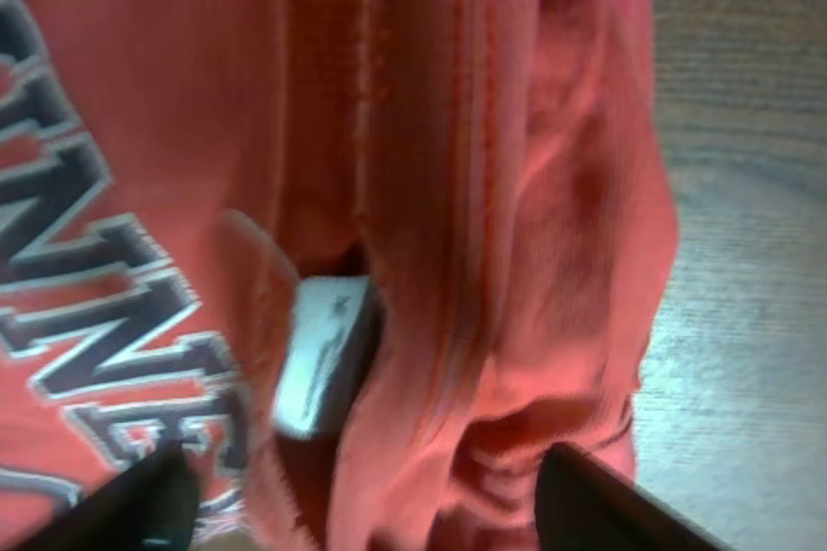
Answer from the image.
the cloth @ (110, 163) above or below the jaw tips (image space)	above
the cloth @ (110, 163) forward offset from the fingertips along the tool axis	20 millimeters
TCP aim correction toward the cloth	41 millimeters left and 55 millimeters up
